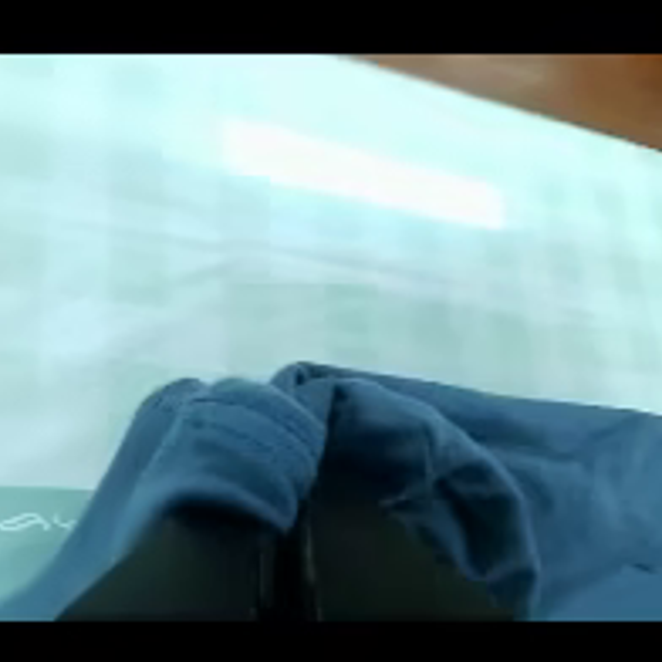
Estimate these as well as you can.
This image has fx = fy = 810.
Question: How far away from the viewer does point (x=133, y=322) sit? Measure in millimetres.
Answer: Approx. 507 mm

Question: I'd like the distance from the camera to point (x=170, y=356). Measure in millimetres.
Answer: Approx. 509 mm

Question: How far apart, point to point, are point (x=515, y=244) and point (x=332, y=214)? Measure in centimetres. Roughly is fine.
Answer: Approx. 18 cm

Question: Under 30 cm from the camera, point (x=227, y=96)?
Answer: No

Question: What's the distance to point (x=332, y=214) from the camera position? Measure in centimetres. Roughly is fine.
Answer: Approx. 62 cm

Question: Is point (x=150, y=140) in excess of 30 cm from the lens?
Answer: Yes

